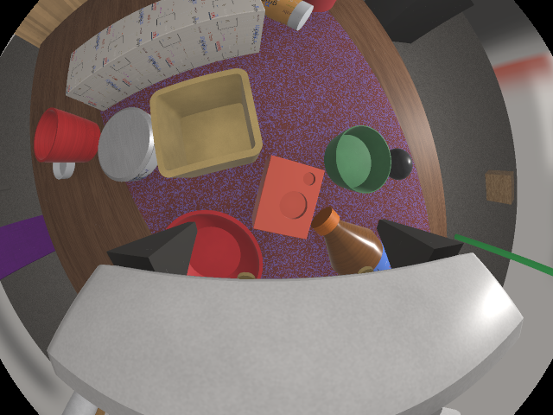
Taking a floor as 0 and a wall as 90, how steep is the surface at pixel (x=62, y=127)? 89 degrees.
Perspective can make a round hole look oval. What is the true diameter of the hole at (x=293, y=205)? 3 centimeters.
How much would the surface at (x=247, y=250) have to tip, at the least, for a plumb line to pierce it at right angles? 45 degrees.
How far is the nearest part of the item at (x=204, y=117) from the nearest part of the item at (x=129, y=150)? 2 centimeters.
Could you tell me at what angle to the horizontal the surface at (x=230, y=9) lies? 1 degree.
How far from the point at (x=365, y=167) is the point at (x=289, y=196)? 13 centimeters.
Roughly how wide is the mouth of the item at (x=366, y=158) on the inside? 7 centimeters.
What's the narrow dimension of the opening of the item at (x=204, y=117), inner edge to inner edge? 7 centimeters.
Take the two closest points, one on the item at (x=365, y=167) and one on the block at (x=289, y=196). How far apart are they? 2 centimeters.
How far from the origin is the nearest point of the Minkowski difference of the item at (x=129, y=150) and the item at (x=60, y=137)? 3 centimeters.
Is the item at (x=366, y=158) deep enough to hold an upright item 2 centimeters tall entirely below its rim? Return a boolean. True
